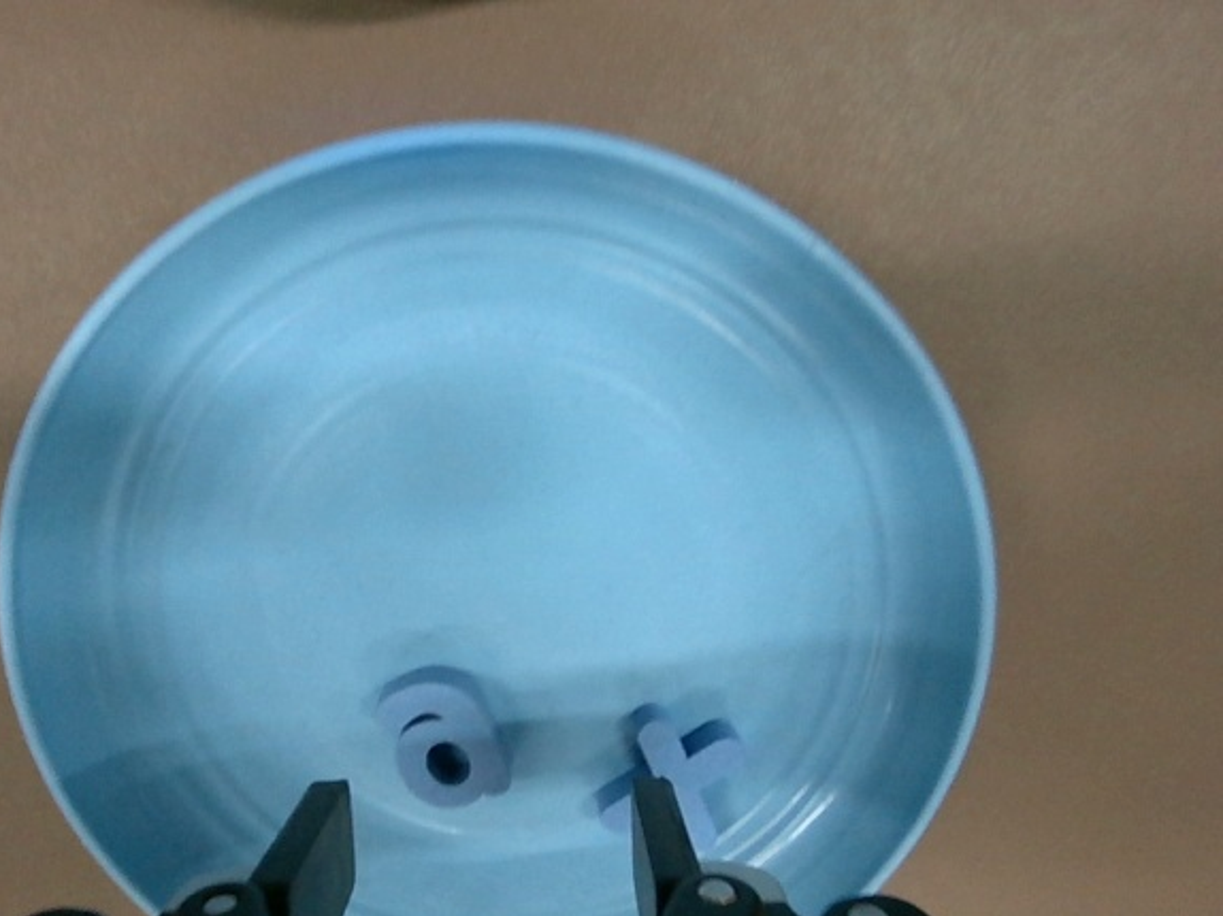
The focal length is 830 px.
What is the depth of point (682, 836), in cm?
13.2
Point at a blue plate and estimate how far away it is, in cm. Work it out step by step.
Location: (514, 405)
Edge pixels: (47, 776), (926, 361)
Apparent span = √((926 − 47)² + (776 − 361)²) = 972 px
True span ≈ 19.0 cm
Depth = focal length × true span / apparent span = 830 × 19.0 / 972 = 16.2 cm
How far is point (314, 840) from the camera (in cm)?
13.2
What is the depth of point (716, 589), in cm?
18.1
